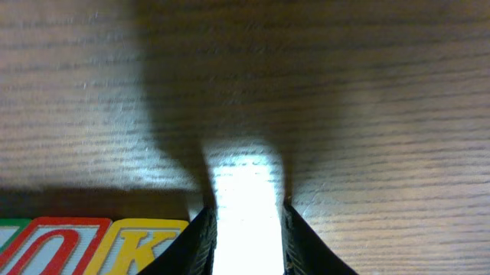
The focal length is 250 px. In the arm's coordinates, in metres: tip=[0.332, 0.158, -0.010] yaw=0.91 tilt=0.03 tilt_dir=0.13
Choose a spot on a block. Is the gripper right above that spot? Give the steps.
Block: pixel (138, 237)
Going straight down, the gripper lands at: (242, 222)
Gap right in the image ≈ -0.037 m
Gap up in the image ≈ 0.003 m
Image right, in the arm's axes = (cos(yaw), sin(yaw)) = (cos(0.91), sin(0.91)) = (0.614, 0.790)
Image up, in the arm's axes = (-sin(yaw), cos(yaw)) = (-0.790, 0.614)
Move = gap right × image right + gap up × image up = -0.037 × (0.614, 0.790) + 0.003 × (-0.790, 0.614) = (-0.025, -0.027) m
Target = tip + move = (0.332, 0.158) + (-0.025, -0.027) = (0.307, 0.131) m
Length of the move = √((-0.025)² + (-0.027)²) = 0.037 m
Lined up (within 0.02 m)? 0.037 ≥ 0.02, so no
